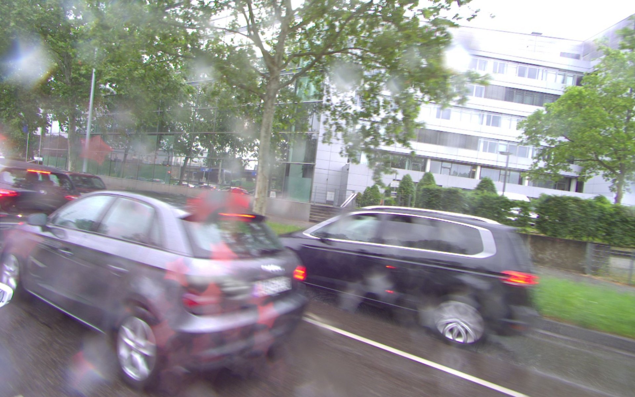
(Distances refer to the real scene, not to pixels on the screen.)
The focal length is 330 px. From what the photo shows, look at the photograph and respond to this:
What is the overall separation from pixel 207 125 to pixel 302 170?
14.3 m

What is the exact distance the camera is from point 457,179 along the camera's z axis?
40265mm

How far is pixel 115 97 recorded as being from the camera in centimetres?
2185

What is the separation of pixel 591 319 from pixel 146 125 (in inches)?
809

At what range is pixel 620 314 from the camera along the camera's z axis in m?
6.01

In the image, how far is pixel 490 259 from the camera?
523cm

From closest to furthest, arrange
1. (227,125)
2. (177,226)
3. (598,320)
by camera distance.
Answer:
(177,226) < (598,320) < (227,125)

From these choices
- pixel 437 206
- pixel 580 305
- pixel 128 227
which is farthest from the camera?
pixel 437 206

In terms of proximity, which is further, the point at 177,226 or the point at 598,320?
the point at 598,320

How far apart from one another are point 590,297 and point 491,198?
969 cm

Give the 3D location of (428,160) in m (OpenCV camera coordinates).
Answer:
(15.60, -6.40, 46.65)

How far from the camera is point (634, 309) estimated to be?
637cm

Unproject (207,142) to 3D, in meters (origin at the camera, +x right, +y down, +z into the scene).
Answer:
(-12.01, -6.79, 35.20)

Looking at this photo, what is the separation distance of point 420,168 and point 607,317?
142 feet

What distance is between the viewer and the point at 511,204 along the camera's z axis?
1564 cm

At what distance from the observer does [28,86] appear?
2112 centimetres

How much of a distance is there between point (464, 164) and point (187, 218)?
168 feet

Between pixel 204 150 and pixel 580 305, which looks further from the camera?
pixel 204 150

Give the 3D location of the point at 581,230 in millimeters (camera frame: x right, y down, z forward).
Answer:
(11792, 993, 14661)

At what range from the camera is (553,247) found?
1439cm

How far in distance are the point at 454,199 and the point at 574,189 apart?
145 ft

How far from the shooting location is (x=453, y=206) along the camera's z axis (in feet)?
55.0

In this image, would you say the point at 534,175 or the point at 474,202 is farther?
the point at 534,175
